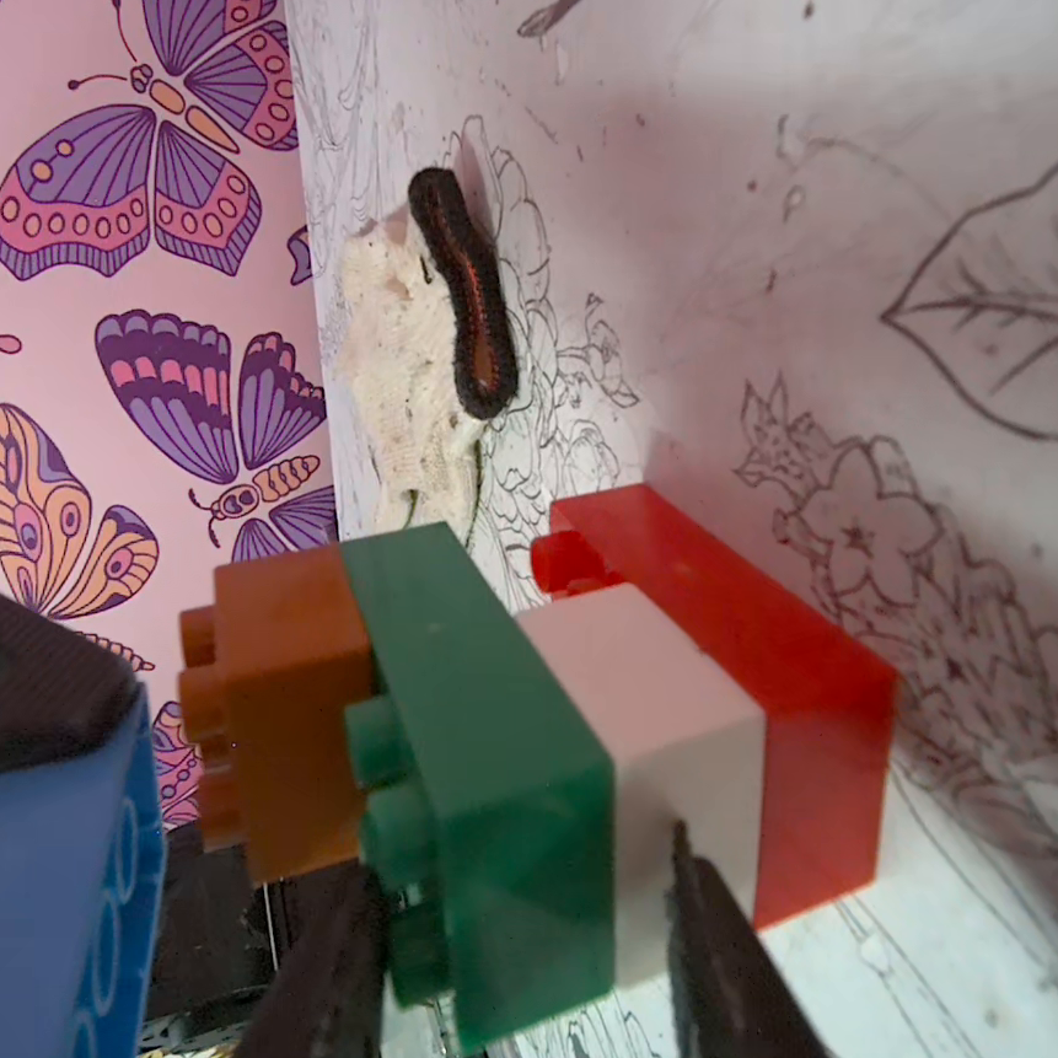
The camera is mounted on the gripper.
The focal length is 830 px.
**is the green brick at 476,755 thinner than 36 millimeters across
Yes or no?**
yes

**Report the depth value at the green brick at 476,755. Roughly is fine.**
approximately 9 centimeters

